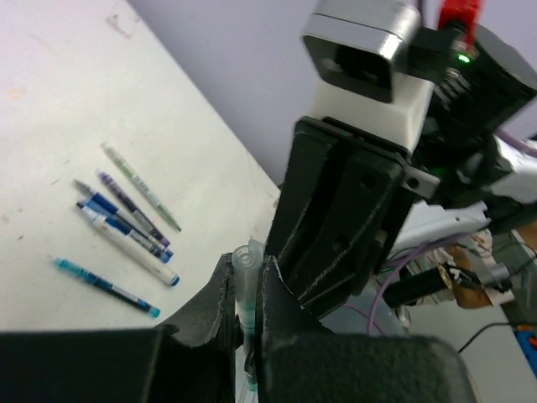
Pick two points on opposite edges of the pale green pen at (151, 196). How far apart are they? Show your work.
Real span: about 14.6 cm
Opposite edges: (103, 142), (180, 230)
Apparent span = sqrt((180 - 103)^2 + (230 - 142)^2) = 117 px
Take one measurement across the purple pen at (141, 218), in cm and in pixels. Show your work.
Real span: about 11.8 cm
Opposite edges: (99, 171), (167, 246)
Apparent span = sqrt((167 - 99)^2 + (246 - 171)^2) = 101 px
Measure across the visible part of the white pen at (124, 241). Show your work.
Real span: about 14.0 cm
Opposite edges: (77, 202), (176, 284)
Apparent span = sqrt((176 - 77)^2 + (284 - 202)^2) = 129 px
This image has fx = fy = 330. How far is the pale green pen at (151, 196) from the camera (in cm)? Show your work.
Distance = focal length * real span / apparent span = 330 * 14.6 / 117 = 41.2 cm
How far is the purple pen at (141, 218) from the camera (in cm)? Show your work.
Distance = focal length * real span / apparent span = 330 * 11.8 / 101 = 38.6 cm
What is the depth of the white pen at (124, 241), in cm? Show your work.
Distance = focal length * real span / apparent span = 330 * 14.0 / 129 = 35.8 cm
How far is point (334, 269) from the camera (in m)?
0.176
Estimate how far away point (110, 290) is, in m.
0.323
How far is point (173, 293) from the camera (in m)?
0.387
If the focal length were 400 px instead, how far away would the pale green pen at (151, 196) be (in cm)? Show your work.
Distance = focal length * real span / apparent span = 400 * 14.6 / 117 = 49.9 cm
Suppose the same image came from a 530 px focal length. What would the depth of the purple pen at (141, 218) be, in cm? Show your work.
Distance = focal length * real span / apparent span = 530 * 11.8 / 101 = 61.9 cm
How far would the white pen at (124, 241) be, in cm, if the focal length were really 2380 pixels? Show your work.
Distance = focal length * real span / apparent span = 2380 * 14.0 / 129 = 258.3 cm
